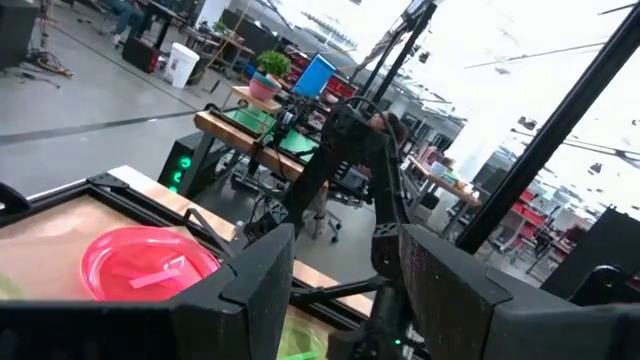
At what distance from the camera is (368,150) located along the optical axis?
562 mm

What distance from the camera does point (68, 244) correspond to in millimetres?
534

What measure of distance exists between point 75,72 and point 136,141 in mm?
1507

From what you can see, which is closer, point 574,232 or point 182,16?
point 574,232

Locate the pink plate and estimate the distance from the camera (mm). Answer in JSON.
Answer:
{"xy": [140, 265], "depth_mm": 377}

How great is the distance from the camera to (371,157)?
559mm

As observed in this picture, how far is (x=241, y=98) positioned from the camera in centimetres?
198.8

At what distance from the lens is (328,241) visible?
3322 millimetres

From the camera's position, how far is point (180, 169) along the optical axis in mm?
2151

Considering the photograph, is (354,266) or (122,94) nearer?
(354,266)

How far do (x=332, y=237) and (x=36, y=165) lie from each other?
248.8cm

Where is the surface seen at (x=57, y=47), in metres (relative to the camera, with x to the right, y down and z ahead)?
(-3.353, -1.708, 4.051)

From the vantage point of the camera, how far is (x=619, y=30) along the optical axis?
1.783 ft

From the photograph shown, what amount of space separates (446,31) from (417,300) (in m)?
5.72

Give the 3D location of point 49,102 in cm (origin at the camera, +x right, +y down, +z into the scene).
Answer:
(-241.2, -70.6, 282.8)

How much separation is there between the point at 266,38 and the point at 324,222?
3616 mm

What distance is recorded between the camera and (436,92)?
17.466 ft

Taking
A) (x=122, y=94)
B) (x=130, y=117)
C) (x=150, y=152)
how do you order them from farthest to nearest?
(x=122, y=94)
(x=130, y=117)
(x=150, y=152)
